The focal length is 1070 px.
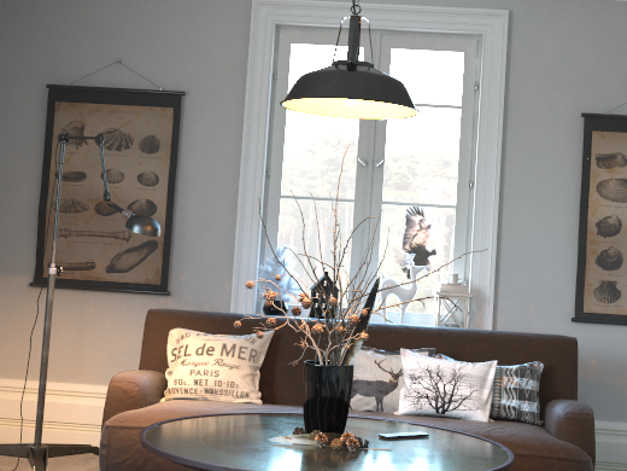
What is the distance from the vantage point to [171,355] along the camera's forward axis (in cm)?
524

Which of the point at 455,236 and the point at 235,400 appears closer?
the point at 235,400

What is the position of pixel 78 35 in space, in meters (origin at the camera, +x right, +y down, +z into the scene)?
(-1.33, -1.14, 6.10)

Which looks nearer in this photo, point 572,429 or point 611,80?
point 572,429

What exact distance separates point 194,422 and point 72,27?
292 centimetres

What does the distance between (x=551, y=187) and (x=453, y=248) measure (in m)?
0.63

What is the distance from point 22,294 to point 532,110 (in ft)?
9.91

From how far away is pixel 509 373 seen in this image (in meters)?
5.02

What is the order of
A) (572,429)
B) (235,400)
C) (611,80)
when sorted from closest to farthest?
(572,429)
(235,400)
(611,80)

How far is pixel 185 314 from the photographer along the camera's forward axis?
540 centimetres

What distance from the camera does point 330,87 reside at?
361 centimetres

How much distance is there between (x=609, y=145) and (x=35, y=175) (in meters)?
3.20

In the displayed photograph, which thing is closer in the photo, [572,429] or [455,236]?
[572,429]

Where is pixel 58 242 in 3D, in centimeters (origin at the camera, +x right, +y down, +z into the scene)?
(-142, 3, 603)

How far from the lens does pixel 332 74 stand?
364 cm

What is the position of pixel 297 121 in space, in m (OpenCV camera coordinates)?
(-0.09, -0.64, 6.00)

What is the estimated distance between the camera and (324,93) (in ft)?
11.8

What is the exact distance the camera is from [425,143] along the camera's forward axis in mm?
5929

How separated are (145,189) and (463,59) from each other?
6.29ft

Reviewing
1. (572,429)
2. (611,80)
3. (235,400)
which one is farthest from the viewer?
(611,80)

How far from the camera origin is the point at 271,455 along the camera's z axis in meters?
3.47

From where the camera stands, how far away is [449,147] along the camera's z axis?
5.92 meters

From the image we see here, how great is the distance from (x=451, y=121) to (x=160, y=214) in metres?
1.70
